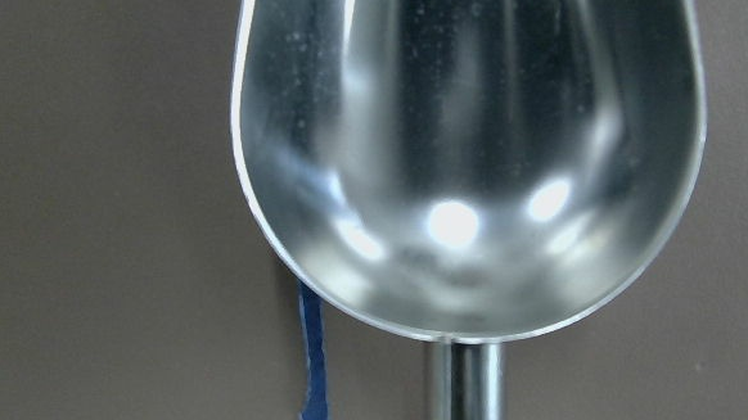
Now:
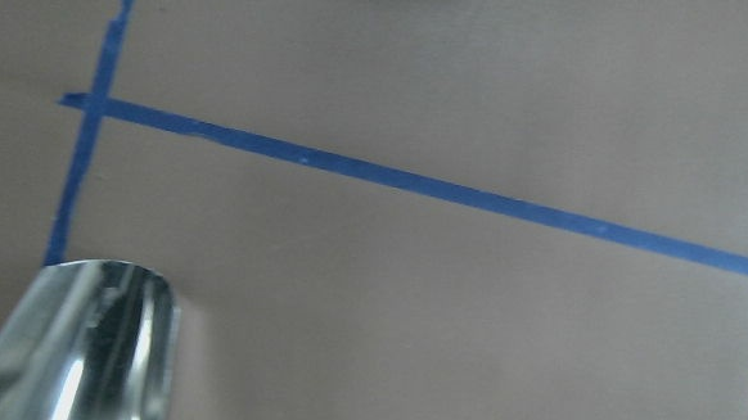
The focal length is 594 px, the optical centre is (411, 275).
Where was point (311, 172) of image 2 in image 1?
out of view
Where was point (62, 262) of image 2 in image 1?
out of view
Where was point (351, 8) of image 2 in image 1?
out of view
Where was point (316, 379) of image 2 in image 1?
out of view
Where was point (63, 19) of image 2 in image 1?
out of view
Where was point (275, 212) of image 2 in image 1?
out of view
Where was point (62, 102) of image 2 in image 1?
out of view
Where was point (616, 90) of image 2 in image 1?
out of view
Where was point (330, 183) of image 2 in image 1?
out of view
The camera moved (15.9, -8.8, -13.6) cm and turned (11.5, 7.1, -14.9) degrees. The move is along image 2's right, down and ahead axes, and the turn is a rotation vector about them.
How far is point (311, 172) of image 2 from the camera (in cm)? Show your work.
In image 1: out of view, so can't triangulate
Estimated depth ~ 32.3 cm
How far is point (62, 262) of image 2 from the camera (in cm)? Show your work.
In image 1: out of view, so can't triangulate
Estimated depth ~ 31.4 cm
